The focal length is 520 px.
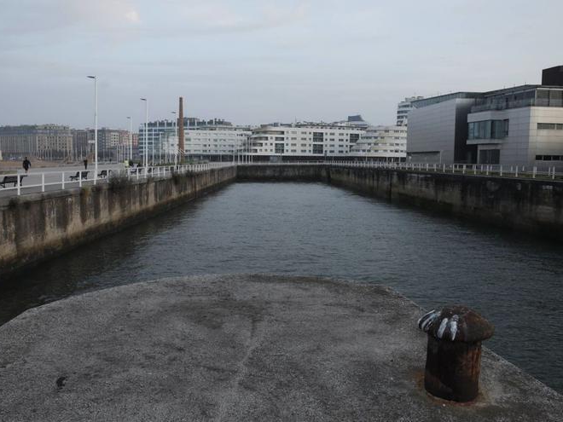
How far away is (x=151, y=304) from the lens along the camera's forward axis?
11.8 meters

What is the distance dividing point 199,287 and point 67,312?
3.38 m

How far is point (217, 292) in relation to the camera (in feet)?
42.2

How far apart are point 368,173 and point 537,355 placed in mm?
68651

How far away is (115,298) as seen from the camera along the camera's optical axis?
1229 cm

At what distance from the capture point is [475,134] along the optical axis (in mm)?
72988

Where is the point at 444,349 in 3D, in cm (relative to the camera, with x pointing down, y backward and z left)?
(190, -719, -222)

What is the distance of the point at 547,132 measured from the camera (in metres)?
62.0

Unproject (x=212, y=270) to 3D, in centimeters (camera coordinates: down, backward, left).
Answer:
(237, -2042, 273)

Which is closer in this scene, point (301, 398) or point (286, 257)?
point (301, 398)

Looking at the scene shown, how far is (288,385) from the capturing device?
7.67 metres

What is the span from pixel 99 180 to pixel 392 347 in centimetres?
2940

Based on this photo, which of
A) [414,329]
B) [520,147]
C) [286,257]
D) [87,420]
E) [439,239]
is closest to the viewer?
[87,420]

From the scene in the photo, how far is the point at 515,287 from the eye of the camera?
19.1 m

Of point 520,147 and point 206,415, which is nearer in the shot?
point 206,415

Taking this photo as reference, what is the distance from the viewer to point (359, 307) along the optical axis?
11.9m

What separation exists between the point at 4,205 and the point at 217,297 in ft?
35.6

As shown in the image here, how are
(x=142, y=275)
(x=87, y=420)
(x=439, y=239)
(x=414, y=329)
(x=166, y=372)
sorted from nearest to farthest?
(x=87, y=420)
(x=166, y=372)
(x=414, y=329)
(x=142, y=275)
(x=439, y=239)

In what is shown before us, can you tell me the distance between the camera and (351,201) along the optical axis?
60795mm

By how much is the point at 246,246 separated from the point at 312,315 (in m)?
15.7

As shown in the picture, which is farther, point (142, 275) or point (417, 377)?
point (142, 275)

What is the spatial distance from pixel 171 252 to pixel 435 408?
18.9m

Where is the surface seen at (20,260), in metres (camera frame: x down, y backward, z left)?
(1.89, -19.31, 9.95)
